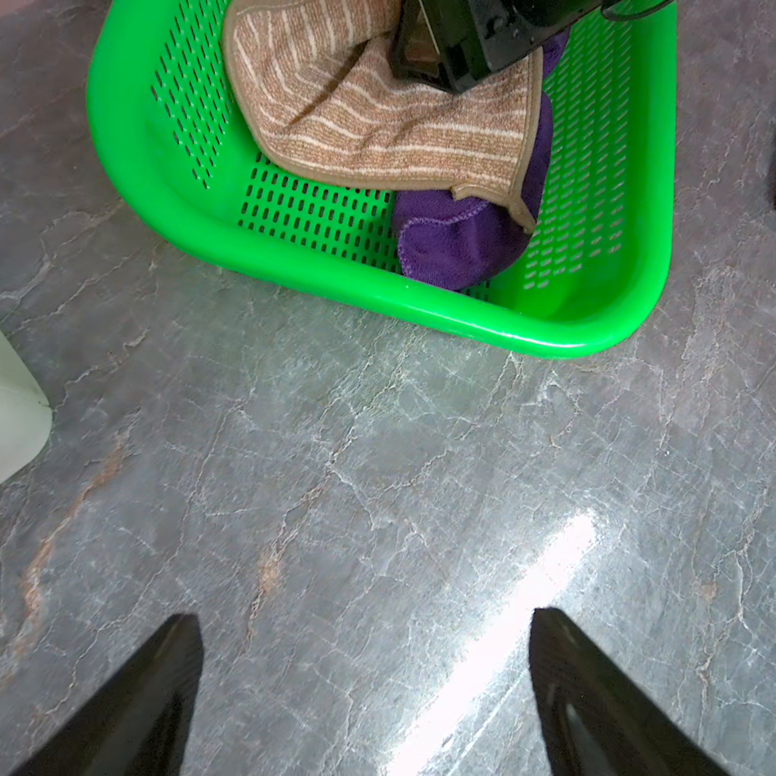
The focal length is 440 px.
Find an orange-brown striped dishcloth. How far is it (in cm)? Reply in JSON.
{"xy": [354, 127], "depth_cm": 28.3}
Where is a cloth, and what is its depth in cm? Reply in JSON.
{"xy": [462, 240], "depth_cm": 28.3}
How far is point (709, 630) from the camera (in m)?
0.284
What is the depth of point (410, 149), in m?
0.283
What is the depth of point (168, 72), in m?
0.200
